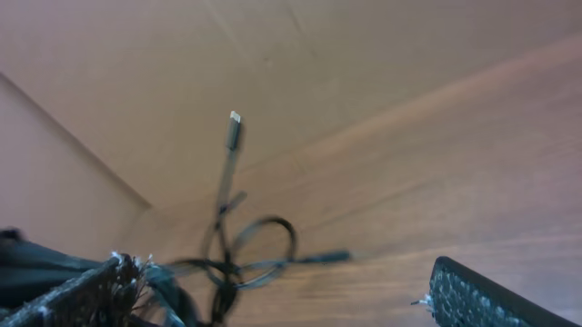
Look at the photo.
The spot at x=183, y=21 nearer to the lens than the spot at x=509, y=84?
no
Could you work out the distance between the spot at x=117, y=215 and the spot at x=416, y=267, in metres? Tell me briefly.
The distance is about 1.022 meters.
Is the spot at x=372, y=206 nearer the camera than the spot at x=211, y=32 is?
yes
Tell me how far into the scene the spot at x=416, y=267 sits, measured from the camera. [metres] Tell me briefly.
It's about 0.352 meters away.
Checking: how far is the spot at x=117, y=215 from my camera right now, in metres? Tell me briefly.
Close to 1.037 meters.
